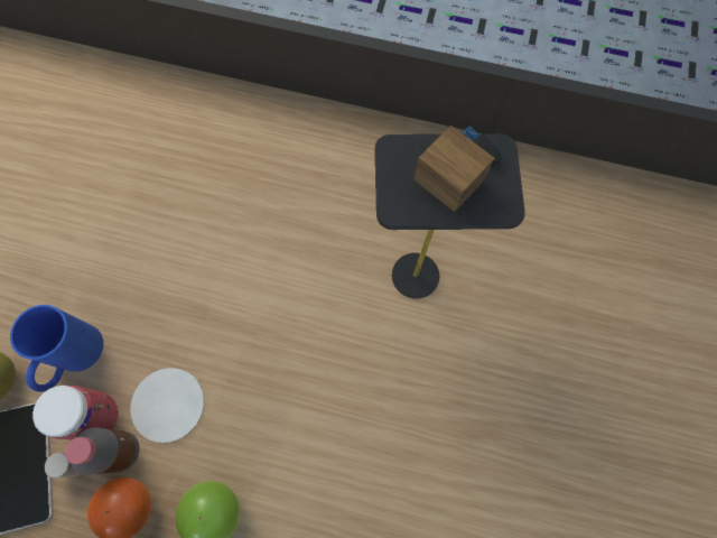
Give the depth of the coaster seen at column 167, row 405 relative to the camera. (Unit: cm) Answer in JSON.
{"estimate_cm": 76.1}
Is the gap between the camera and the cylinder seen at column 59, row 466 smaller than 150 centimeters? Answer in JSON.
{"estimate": true}
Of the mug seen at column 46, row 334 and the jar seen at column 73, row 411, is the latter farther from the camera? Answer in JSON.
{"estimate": false}
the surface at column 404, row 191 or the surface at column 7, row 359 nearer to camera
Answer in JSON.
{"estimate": "surface at column 404, row 191"}
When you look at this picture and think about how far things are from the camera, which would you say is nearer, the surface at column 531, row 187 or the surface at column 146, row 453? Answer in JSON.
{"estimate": "surface at column 146, row 453"}
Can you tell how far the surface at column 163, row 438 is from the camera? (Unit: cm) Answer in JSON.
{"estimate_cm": 74.6}
